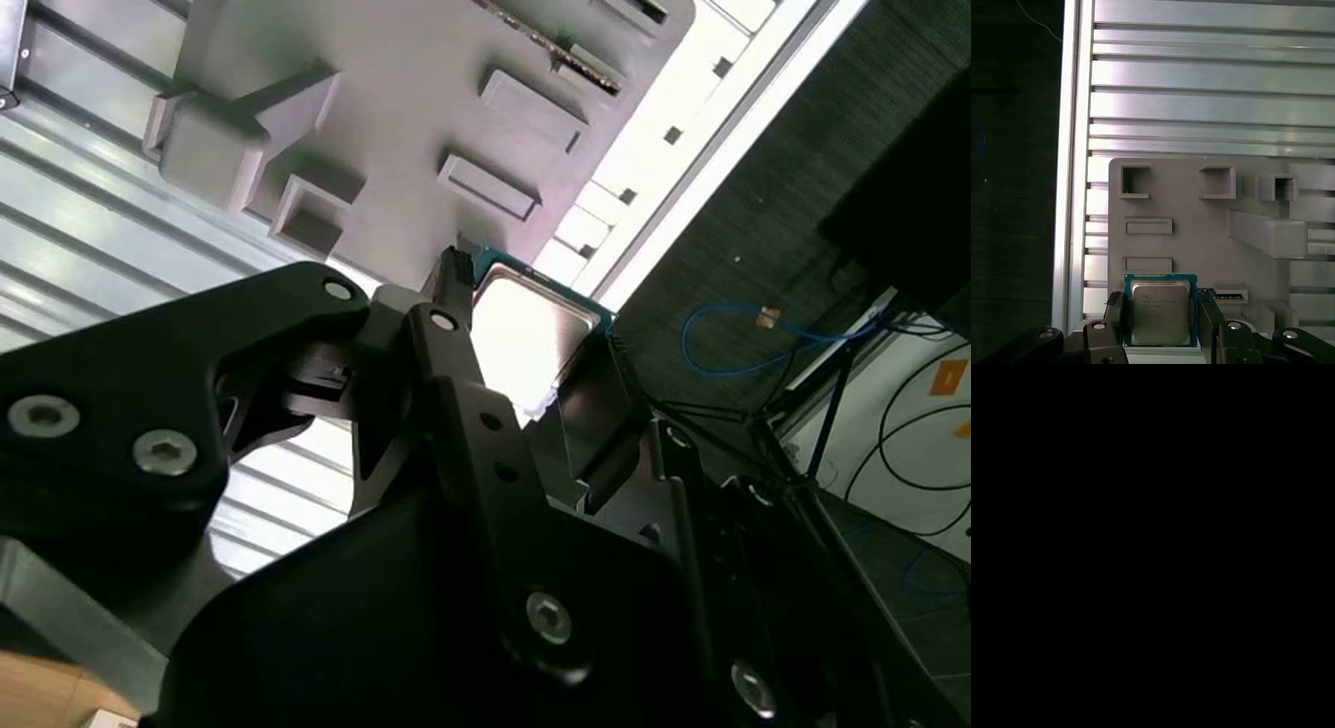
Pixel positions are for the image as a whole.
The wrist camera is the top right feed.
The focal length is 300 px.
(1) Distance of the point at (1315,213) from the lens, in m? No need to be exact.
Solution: approx. 0.37 m
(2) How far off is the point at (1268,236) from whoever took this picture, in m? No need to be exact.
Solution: approx. 0.23 m
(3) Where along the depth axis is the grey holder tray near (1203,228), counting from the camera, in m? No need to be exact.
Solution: approx. 0.36 m
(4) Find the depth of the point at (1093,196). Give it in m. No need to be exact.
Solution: approx. 0.37 m
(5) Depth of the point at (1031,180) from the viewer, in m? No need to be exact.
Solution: approx. 1.19 m
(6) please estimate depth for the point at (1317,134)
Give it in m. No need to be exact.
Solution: approx. 0.38 m
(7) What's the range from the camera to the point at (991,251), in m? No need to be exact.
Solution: approx. 1.17 m
